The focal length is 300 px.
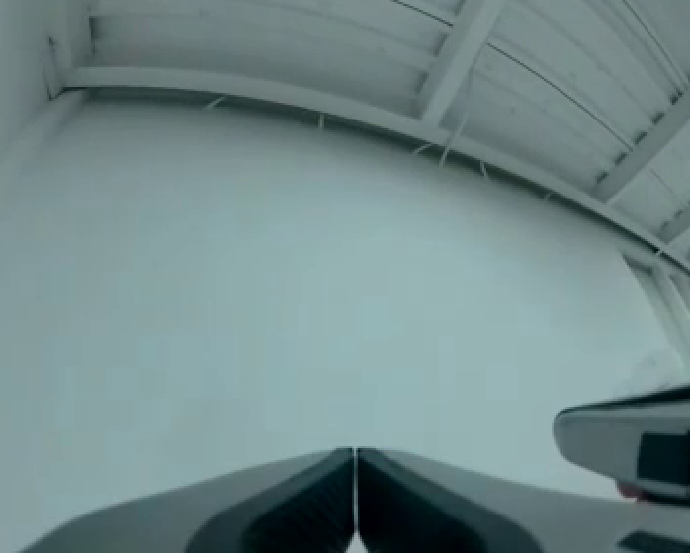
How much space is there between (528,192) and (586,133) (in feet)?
1.846

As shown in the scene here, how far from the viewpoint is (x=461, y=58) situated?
1.141 meters

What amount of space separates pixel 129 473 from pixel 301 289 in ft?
2.048

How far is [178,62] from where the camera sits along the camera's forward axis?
3.766ft

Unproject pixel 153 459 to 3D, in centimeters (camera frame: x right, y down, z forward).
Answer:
(-41.0, 37.6, 50.1)

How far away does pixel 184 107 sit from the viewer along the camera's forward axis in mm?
1223

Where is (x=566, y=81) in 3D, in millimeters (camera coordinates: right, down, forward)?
(1216, -1125, 1284)

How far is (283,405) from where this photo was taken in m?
0.658

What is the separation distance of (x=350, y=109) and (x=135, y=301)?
1184 millimetres

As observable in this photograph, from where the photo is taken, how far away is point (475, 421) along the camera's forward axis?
2.534 feet

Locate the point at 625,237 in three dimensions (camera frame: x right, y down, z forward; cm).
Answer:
(259.8, -41.7, 213.8)

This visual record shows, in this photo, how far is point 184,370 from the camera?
0.633 meters

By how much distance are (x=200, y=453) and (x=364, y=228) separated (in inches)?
34.22

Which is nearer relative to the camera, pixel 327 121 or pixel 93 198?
pixel 93 198

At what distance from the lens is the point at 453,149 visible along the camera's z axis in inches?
58.98

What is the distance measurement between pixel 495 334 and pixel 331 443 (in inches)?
27.71

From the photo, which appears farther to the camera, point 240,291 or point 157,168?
point 157,168

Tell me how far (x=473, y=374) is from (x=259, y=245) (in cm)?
78.3

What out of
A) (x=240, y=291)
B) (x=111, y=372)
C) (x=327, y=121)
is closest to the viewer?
(x=111, y=372)

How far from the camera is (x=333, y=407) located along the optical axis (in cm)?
68.9

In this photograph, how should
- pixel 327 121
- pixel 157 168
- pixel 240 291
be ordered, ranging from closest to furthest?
1. pixel 240 291
2. pixel 157 168
3. pixel 327 121

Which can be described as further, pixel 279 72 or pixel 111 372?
pixel 279 72

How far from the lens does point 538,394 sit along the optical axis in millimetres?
892
